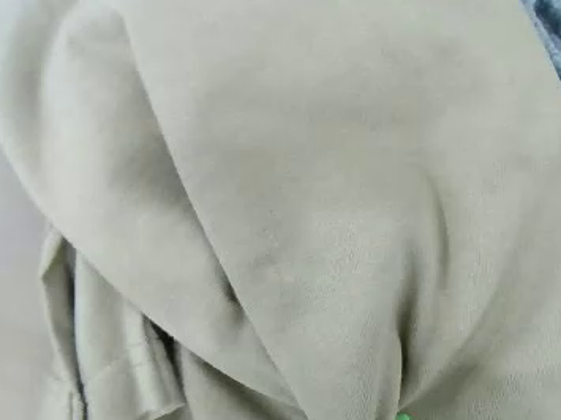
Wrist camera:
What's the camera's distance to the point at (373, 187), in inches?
about 5.1 inches
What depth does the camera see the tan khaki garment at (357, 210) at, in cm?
about 12.9 centimeters
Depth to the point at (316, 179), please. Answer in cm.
about 13.1 centimeters
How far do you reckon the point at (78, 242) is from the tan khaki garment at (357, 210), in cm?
about 7.5 centimeters
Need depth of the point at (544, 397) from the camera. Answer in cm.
about 13.4 centimeters
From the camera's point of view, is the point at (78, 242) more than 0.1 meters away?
yes
